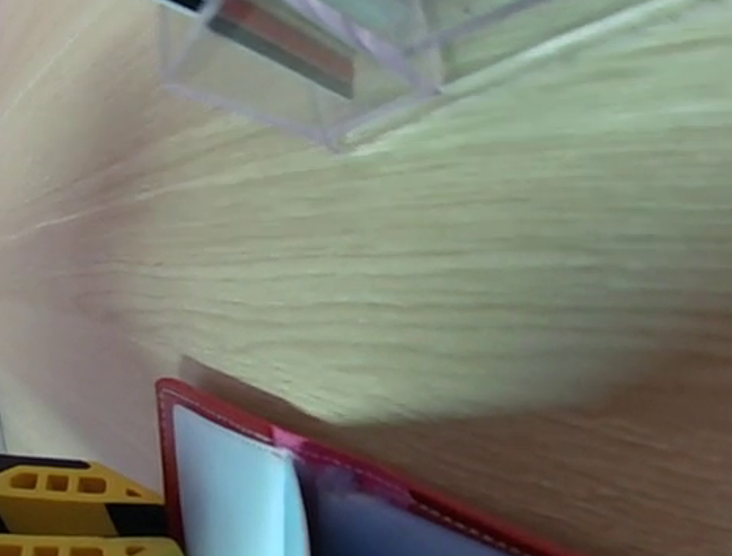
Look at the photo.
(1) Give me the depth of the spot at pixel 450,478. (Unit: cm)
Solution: 11.1 cm
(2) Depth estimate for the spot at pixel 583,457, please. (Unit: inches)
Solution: 3.6 in
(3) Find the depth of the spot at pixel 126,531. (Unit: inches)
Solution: 7.3 in
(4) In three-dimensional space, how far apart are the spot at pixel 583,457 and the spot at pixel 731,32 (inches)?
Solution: 2.5 in
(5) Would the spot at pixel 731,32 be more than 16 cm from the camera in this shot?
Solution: no
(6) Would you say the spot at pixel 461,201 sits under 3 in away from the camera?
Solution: no
